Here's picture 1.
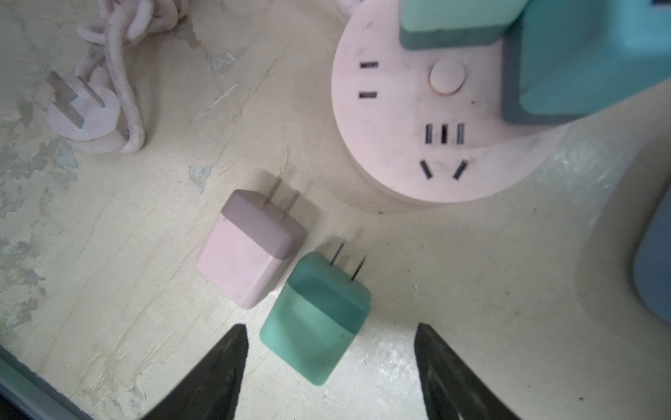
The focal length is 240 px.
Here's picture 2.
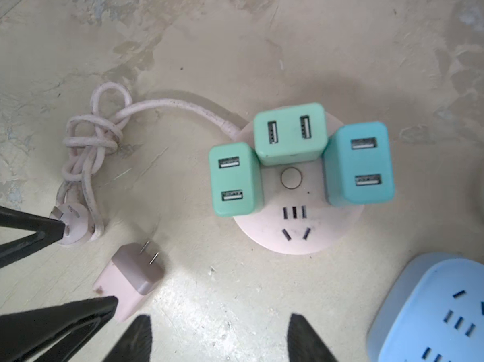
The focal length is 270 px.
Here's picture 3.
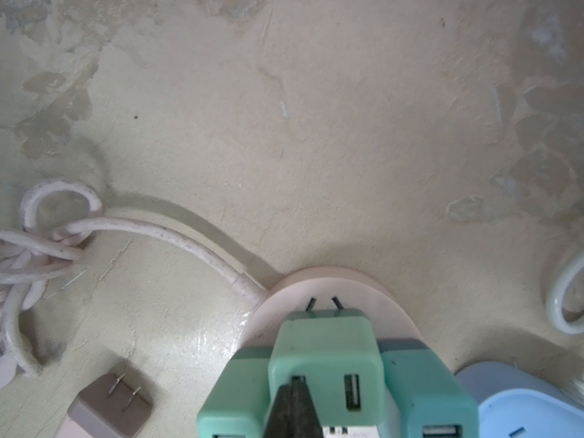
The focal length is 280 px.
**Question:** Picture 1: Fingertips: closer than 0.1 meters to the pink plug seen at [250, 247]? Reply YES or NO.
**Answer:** YES

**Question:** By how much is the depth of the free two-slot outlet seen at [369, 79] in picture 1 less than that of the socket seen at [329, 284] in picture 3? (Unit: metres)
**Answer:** 0.032

